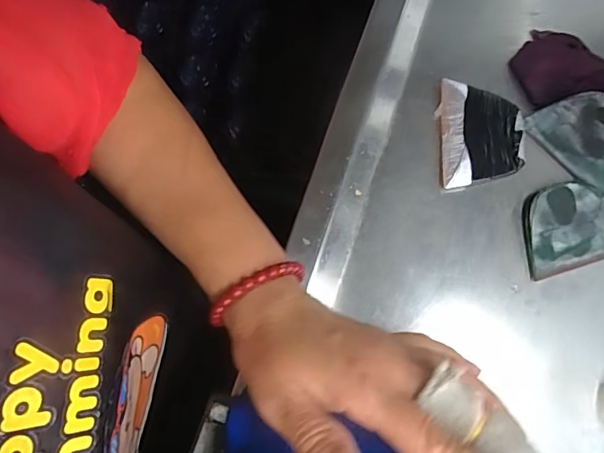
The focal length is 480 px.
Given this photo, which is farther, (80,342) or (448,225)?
(448,225)

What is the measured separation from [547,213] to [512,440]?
0.177m

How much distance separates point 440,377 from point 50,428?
0.180 metres

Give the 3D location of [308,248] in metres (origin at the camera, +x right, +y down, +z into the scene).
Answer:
(0.004, 0.015, 0.337)

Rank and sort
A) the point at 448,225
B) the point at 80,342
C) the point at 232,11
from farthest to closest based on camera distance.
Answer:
the point at 232,11 > the point at 448,225 > the point at 80,342

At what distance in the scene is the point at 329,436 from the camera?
0.216 meters

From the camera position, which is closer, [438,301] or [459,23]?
[438,301]

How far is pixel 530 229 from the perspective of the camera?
1.140 feet

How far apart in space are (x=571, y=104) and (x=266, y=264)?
257 millimetres

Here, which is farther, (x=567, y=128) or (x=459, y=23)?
(x=459, y=23)

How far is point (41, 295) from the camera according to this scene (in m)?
0.209

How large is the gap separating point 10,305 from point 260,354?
114 mm

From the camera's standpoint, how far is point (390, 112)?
1.214 feet

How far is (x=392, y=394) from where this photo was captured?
0.230m

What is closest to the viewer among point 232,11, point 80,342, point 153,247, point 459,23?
point 80,342

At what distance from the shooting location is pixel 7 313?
0.642 ft

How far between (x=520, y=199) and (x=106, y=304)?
0.289 m

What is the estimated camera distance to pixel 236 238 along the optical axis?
276 millimetres

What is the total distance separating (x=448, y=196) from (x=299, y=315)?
16.4 cm

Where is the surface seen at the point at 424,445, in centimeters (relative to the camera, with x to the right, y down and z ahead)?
(5.3, 9.5, 21.8)

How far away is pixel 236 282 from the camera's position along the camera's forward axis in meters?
0.267

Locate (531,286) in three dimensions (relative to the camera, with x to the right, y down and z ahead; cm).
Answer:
(15.8, 4.1, 34.2)

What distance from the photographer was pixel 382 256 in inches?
13.53
